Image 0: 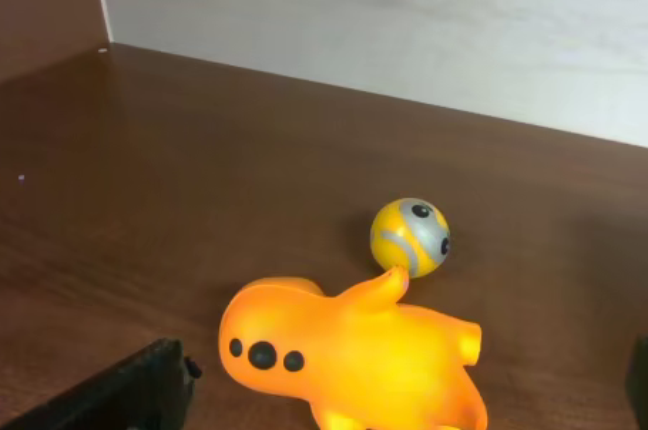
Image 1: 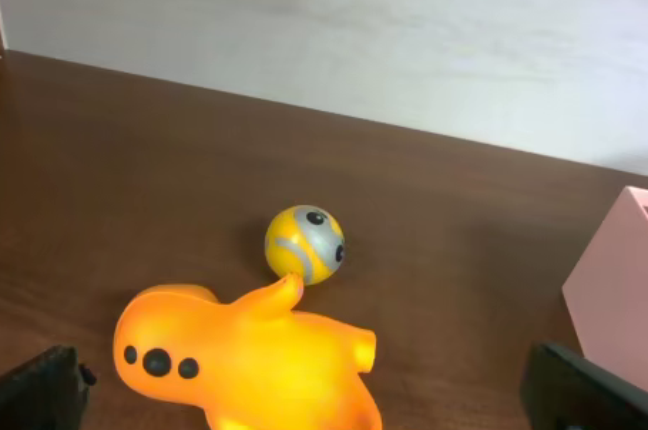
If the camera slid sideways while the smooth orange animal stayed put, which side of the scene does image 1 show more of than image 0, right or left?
right
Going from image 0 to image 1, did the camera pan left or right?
right
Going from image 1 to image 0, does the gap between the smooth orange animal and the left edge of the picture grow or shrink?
grow
